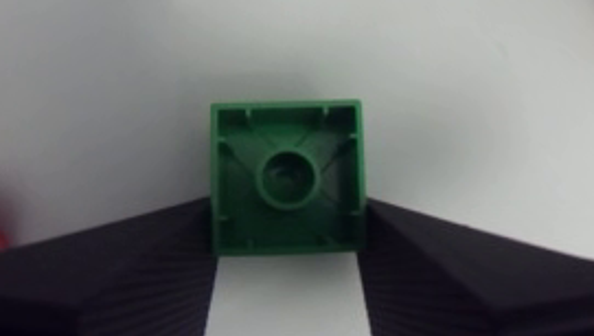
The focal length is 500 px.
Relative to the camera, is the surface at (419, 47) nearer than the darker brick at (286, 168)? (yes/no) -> No.
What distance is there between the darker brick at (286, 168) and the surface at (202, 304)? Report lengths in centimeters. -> 3.3 cm.
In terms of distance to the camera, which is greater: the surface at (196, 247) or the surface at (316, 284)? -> The surface at (316, 284).
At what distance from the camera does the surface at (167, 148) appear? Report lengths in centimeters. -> 12.3 cm.
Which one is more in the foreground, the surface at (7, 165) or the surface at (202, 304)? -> The surface at (202, 304).
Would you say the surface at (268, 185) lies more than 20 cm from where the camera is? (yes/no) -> No.
